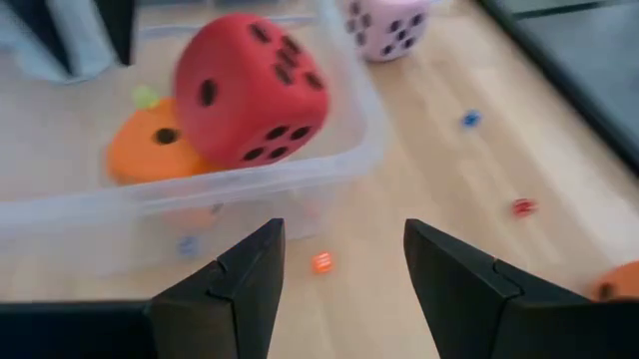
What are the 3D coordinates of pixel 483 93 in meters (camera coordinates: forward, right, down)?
(0.418, 0.213, -0.110)

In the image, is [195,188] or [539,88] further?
[539,88]

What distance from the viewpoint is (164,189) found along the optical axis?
15.0 centimetres

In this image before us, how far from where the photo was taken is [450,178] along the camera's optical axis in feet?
1.136

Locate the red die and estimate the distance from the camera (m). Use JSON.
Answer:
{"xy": [250, 89], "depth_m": 0.190}

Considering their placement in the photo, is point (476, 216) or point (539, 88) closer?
point (476, 216)

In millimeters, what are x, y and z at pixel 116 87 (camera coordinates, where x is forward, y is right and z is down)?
(379, -237, -107)

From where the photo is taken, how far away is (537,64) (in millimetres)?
450

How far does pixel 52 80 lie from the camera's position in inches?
14.47

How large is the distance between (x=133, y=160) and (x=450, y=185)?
0.293 metres

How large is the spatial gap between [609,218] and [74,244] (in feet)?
1.688

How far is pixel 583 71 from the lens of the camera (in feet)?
1.457

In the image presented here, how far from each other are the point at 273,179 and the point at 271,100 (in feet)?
0.188

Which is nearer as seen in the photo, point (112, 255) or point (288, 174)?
point (288, 174)

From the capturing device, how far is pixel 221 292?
61 mm

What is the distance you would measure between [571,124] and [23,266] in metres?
0.592

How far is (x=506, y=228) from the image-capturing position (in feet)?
1.049

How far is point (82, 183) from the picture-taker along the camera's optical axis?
31.1 centimetres
